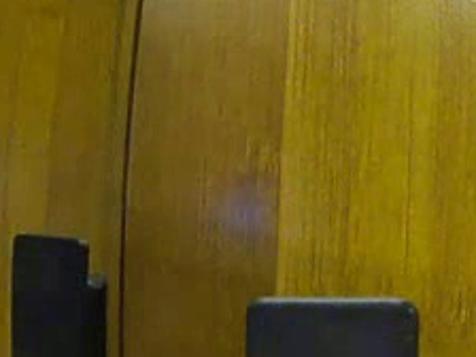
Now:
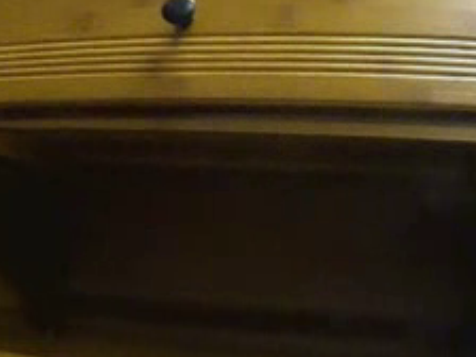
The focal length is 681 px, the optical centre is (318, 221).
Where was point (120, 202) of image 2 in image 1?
hidden
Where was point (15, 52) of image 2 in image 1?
out of view
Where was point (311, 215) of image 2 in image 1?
hidden
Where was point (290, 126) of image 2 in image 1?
out of view
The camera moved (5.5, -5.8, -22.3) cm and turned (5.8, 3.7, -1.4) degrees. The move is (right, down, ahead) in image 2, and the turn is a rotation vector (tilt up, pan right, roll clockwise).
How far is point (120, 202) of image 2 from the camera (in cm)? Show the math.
Match in image 1: hidden, so can't triangulate
Estimated depth ≈ 86.3 cm
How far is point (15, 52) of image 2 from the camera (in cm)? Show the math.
Match in image 1: out of view, so can't triangulate
Estimated depth ≈ 50.6 cm
